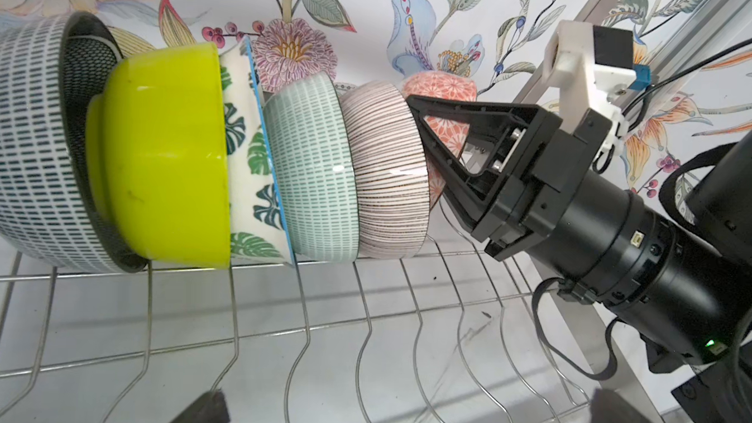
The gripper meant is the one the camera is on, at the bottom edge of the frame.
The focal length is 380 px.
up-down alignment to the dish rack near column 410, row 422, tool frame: Down: 0.15 m.
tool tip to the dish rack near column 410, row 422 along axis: 0.10 m.
